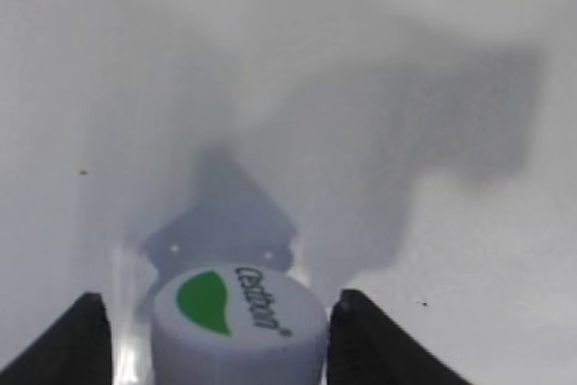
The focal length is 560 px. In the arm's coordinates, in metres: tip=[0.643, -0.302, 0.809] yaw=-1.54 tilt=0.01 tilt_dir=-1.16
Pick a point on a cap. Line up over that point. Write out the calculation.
Cap: pixel (238, 330)
Going straight down, the gripper lands at: (216, 307)
Offset right in the image ≈ 0.002 m
Offset up in the image ≈ 0.014 m, ignoring height (the point only appears below the landing spot because of the viewpoint)
Image right, in the arm's axes = (cos(yaw), sin(yaw)) = (cos(-1.54), sin(-1.54)) = (0.031, -1.000)
Image up, in the arm's axes = (-sin(yaw), cos(yaw)) = (1.000, 0.031)
Move = offset right × image right + offset up × image up = 0.002 × (0.031, -1.000) + 0.014 × (1.000, 0.031) = (0.014, -0.002) m
Goal = tip + move = (0.643, -0.302) + (0.014, -0.002) = (0.657, -0.304) m
Length of the move = √(0.014² + (-0.002)²) = 0.014 m
Lined up to begin with (within 0.02 m)? 0.014 < 0.02, so yes
